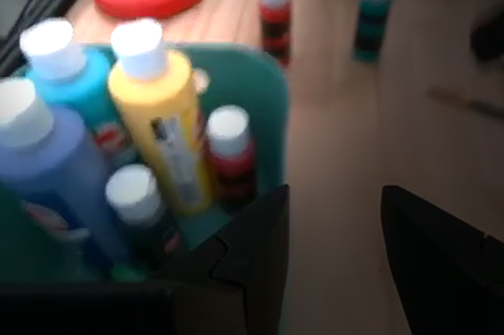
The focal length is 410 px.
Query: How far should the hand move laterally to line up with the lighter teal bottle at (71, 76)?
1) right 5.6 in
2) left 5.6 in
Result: 2
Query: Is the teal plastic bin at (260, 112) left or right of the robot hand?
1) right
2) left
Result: 2
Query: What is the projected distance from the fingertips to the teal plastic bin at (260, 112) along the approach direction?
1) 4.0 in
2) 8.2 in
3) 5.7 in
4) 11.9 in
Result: 2
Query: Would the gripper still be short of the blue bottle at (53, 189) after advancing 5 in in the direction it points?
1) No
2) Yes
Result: 1
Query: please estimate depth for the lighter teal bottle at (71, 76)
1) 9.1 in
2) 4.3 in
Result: 1
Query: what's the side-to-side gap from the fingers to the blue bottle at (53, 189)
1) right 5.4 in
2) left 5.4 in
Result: 2
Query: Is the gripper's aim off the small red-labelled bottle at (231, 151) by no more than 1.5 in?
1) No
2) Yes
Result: 1
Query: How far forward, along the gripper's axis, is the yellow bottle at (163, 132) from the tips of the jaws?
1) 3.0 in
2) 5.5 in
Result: 2
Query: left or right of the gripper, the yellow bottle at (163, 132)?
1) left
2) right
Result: 1
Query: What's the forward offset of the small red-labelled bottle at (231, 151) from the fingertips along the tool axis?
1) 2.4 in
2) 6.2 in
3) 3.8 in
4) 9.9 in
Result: 2
